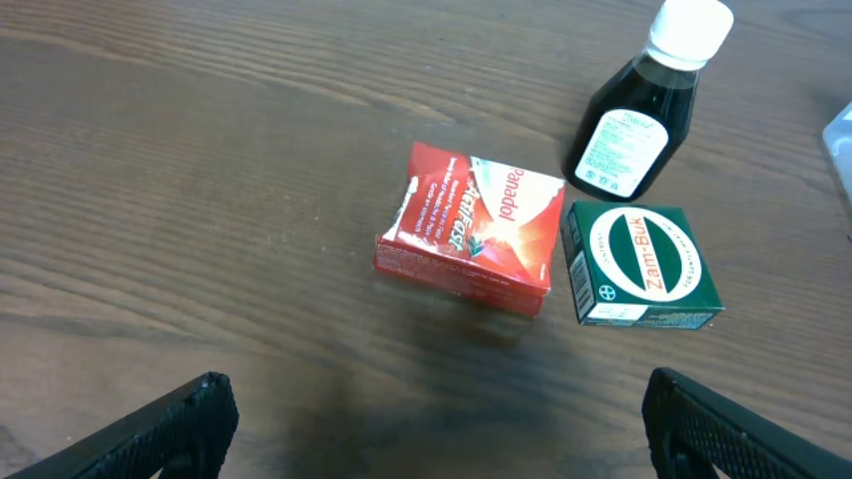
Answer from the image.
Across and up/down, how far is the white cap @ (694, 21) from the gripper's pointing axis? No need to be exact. Right 0.12 metres and up 0.08 metres.
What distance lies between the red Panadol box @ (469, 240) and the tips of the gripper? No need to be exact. Around 0.12 metres.
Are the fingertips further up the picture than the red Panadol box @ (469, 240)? No.
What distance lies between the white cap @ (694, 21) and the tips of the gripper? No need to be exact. Around 0.20 metres.
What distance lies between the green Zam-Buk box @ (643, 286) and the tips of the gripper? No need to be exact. Around 0.15 metres.
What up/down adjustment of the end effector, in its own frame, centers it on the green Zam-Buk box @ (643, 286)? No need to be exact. Down 0.04 metres.
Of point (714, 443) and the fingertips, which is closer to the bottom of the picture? Point (714, 443).
